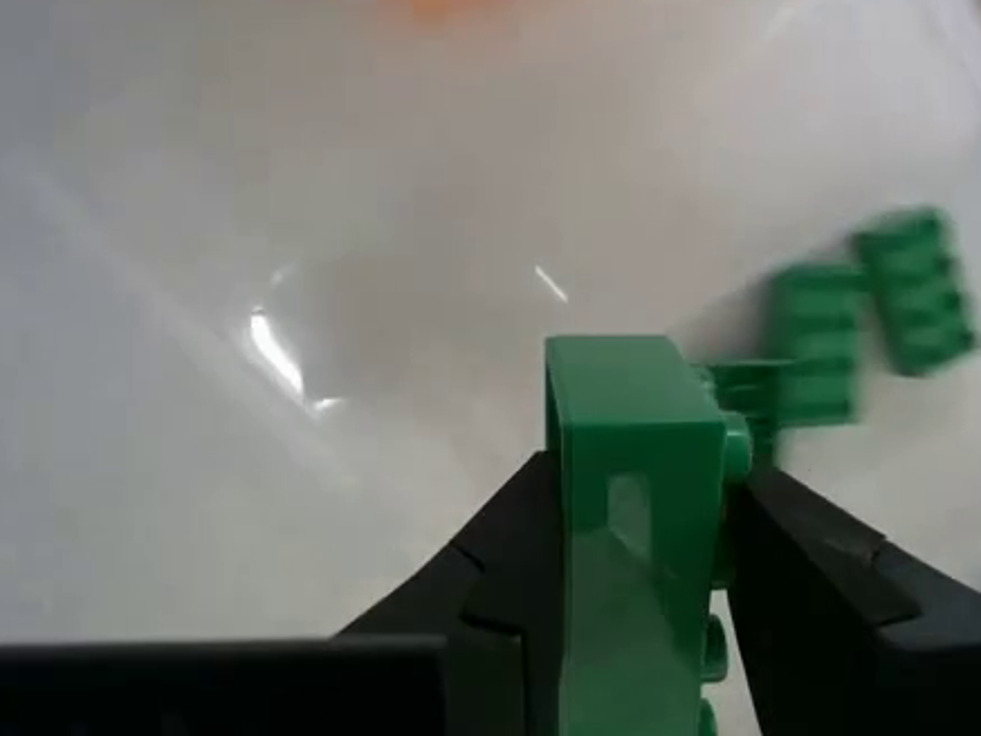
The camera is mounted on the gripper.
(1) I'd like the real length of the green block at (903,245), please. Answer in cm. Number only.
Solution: 6
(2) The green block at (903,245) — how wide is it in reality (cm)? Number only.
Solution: 3
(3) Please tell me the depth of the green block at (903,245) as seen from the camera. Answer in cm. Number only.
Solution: 28
